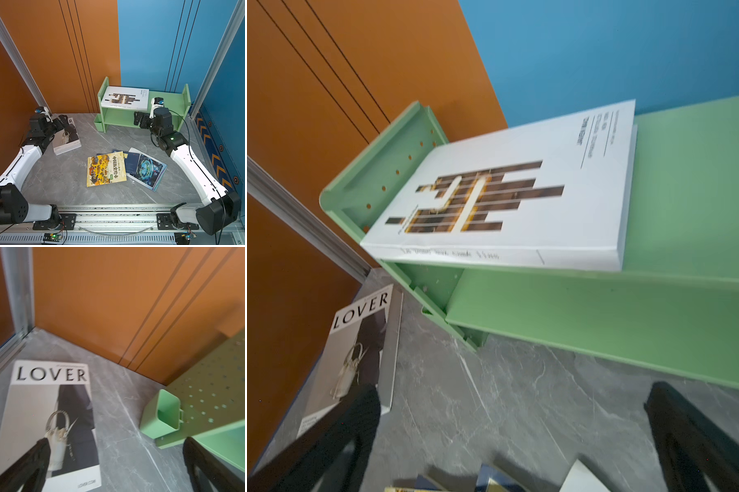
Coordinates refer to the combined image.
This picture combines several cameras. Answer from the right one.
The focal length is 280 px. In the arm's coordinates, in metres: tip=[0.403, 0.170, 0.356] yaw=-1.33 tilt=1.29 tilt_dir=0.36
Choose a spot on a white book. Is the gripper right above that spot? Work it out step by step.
White book: pixel (511, 192)
Where the gripper would land: (563, 443)
Error right in the picture: about -0.015 m
Error up in the picture: about 0.179 m
Picture right, in the arm's axes = (cos(yaw), sin(yaw)) = (cos(-1.33), sin(-1.33)) = (0.238, -0.971)
Picture up, in the arm's axes = (-sin(yaw), cos(yaw)) = (0.971, 0.238)
Move = error right * picture right + error up * picture up = -0.015 * (0.238, -0.971) + 0.179 * (0.971, 0.238) = (0.170, 0.057) m
Goal = tip + move = (0.403, 0.170) + (0.170, 0.057) = (0.573, 0.227) m
Length of the move = sqrt(0.170^2 + 0.057^2) = 0.179 m
Lined up (within 0.02 m)? 0.179 >= 0.02, so no
